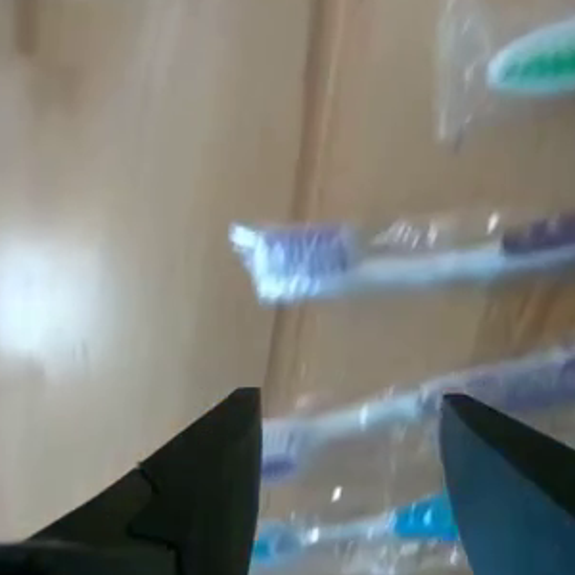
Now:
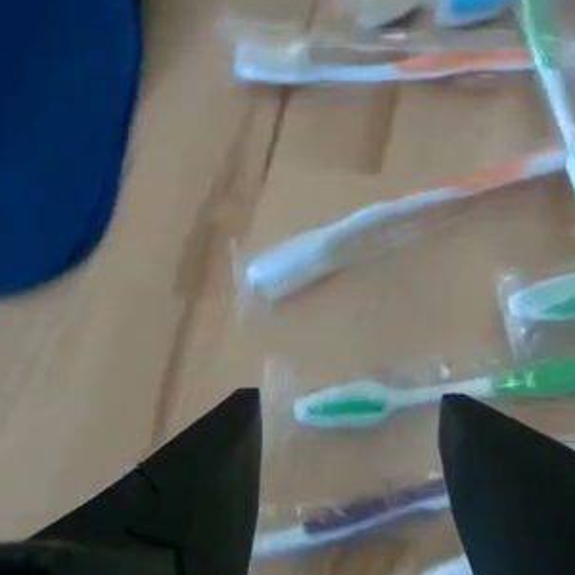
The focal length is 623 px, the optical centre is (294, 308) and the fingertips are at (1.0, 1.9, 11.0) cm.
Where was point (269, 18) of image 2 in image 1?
out of view
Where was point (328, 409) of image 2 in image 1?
[545, 66]
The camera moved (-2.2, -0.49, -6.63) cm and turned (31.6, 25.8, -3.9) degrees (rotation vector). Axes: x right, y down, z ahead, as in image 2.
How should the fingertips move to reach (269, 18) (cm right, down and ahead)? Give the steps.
Same point in image 1: out of view, so can't triangulate
Estimated depth: about 26.9 cm
Right of the camera = (x - centre x) * depth / focal length = (269 - 294) * 26.9 / 623 = -1.1 cm
Down from the camera = (y - centre y) * depth / focal length = (18 - 308) * 26.9 / 623 = -12.5 cm
From the fingertips = (right, down, depth) - fingertips = (-1.1, -12.5, 26.9) - (1.0, 1.9, 11.0) = (-2.1, -14.4, 15.9) cm
Between the fingers? no
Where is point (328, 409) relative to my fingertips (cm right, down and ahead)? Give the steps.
Same point in image 1: (545, 66)
Lens distortion: small
With the camera's turn undone = (545, 66) rotated by (-31.6, -25.8, 3.9) degrees = (244, 438)
Disparity in x = 244 - 328 = -84 px
Pixels from centre = 244 - 294 = -50 px
Depth = (focal length * move right - pixels from centre * move ahead) / disparity = (623 * (-2.2) - (-50) * (-6.63)) / (-84) = (-1370.6 - 331.5) / (-84) = -1702.1 / (-84) = 20.3 cm
Right of the camera = (x - centre x) * depth / focal length = (328 - 294) * 20.3 / 623 = 1.1 cm
Down from the camera = (y - centre y) * depth / focal length = (409 - 308) * 20.3 / 623 = 3.3 cm
From the fingertips = (right, down, depth) - fingertips = (1.1, 3.3, 20.3) - (1.0, 1.9, 11.0) = (0.1, 1.4, 9.3) cm
Between the fingers? no
